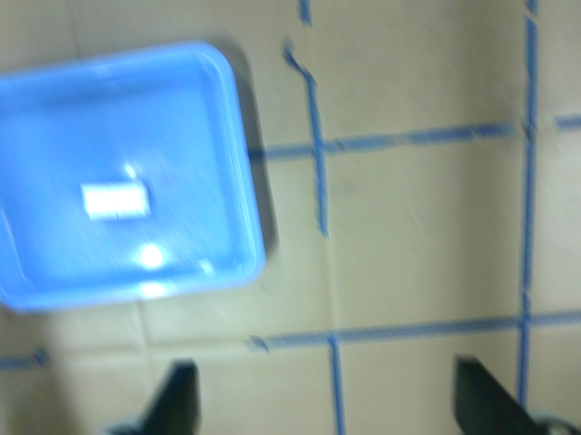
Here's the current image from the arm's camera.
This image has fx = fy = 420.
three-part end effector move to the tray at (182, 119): left 13.7 cm, up 14.0 cm and forward 32.9 cm
